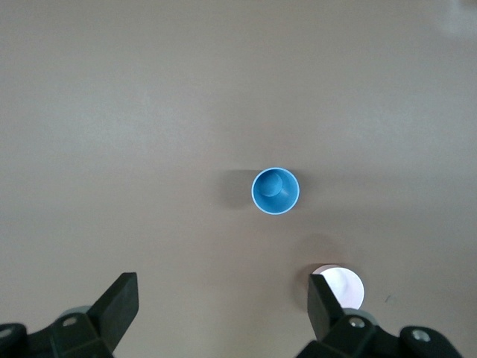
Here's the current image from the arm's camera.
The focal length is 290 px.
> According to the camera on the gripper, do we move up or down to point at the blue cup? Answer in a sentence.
Judging by the wrist camera, the tool tip reaches alignment with the blue cup by moving up.
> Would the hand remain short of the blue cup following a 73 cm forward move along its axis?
No.
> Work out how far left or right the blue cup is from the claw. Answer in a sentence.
The side-to-side move that centers the gripper on the blue cup is 8.3 cm right.
